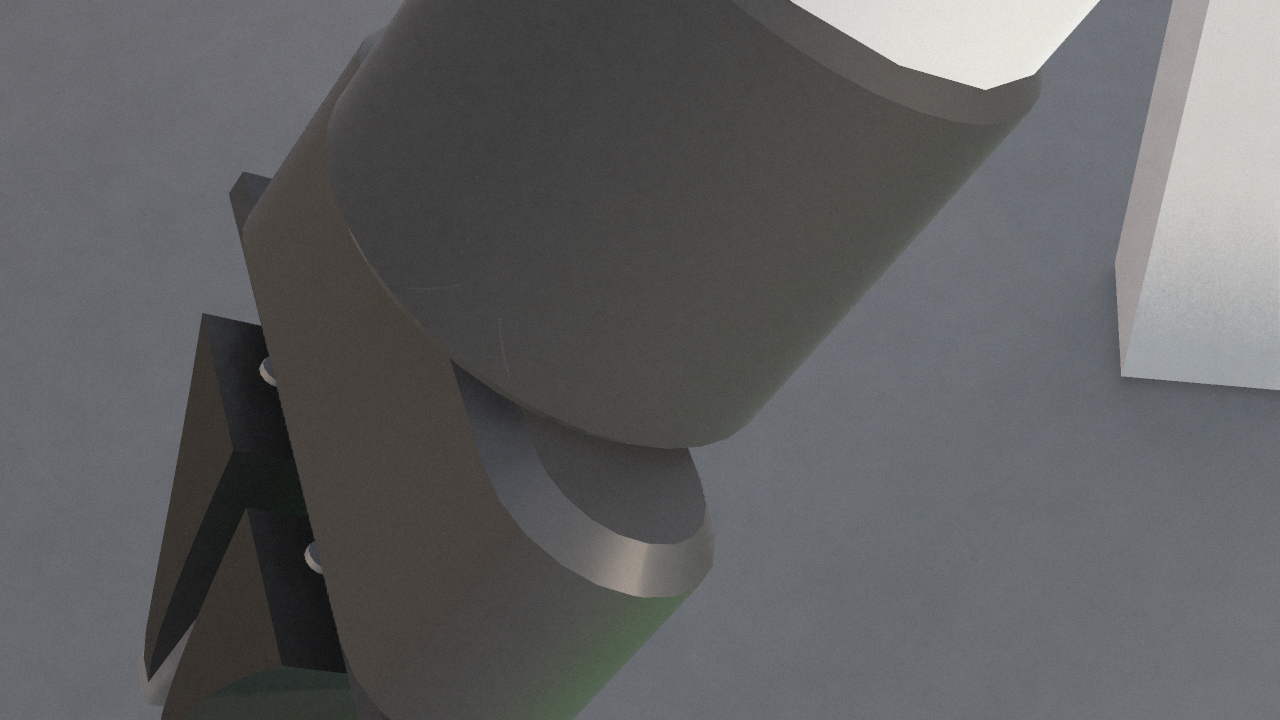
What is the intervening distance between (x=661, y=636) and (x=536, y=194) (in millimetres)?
1617

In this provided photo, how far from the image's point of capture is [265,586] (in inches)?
11.89

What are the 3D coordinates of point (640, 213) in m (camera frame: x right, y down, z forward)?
(0.000, -0.016, 0.252)

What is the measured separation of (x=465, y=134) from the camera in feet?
0.85

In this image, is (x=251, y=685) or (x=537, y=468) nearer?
(x=537, y=468)

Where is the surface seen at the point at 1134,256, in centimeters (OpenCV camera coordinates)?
(45.2, -9.5, 205.1)

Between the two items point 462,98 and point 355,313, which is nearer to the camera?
point 462,98

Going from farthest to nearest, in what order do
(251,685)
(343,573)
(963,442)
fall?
(963,442), (251,685), (343,573)

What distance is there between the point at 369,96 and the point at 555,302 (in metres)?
0.04

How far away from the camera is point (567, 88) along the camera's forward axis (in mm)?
248

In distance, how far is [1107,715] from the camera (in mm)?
1801

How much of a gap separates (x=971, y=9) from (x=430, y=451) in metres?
0.09

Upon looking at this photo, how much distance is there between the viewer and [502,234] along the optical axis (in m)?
0.26

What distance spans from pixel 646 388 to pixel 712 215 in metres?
0.03

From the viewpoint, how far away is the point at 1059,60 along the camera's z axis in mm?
2410

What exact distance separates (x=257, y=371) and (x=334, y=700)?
0.05m

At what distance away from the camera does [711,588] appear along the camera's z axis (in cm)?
188.8

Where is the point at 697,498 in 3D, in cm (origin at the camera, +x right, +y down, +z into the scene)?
(0.7, 1.7, 28.1)

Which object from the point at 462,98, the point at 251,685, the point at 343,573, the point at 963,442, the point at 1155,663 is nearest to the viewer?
the point at 462,98

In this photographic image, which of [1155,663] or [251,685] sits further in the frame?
[1155,663]

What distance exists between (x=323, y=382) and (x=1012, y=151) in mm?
2053

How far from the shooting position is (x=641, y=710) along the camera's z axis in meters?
1.80

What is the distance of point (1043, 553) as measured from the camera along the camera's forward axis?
75.61 inches
